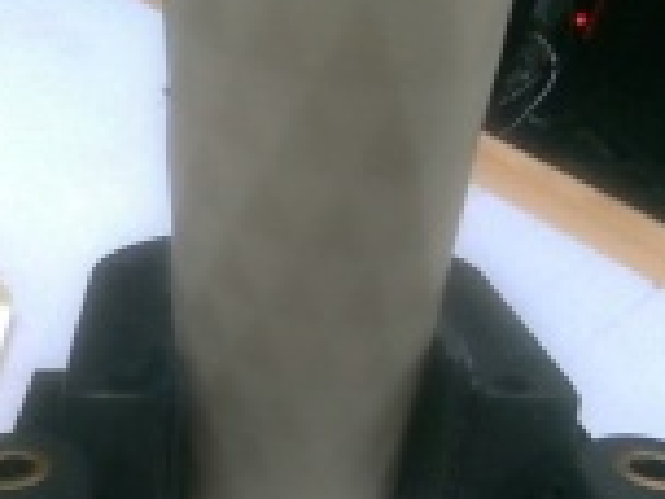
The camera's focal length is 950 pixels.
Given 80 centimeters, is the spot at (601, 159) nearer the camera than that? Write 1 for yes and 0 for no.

0

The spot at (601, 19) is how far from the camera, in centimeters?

192.2 centimeters.

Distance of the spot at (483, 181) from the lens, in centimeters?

51.4 centimeters.

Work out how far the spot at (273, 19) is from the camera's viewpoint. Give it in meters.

0.065 meters.

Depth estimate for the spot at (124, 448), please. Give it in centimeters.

7.6 centimeters.

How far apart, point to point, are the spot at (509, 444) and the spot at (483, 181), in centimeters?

44.2 centimeters.

